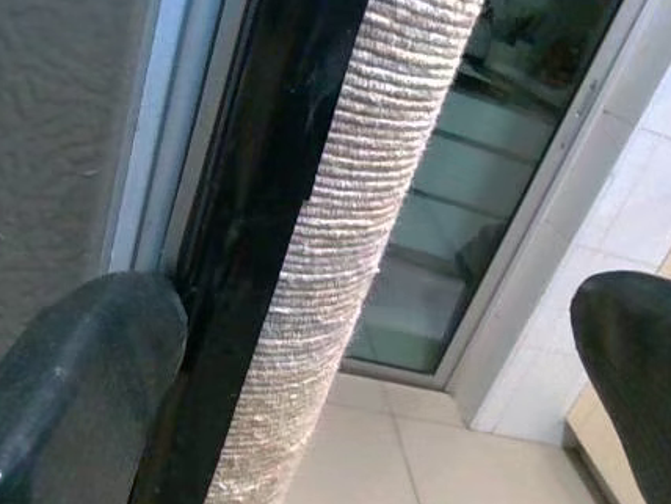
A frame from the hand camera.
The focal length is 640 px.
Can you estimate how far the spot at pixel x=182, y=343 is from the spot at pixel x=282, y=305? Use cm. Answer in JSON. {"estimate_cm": 1.8}
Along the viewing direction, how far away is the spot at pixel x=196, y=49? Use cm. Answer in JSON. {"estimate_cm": 8.9}
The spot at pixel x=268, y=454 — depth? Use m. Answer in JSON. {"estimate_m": 0.124}
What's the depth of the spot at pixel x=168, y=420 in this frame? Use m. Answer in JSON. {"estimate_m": 0.102}
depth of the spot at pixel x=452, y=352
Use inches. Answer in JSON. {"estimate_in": 46.9}
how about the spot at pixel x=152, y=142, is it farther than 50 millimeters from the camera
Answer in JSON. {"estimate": true}
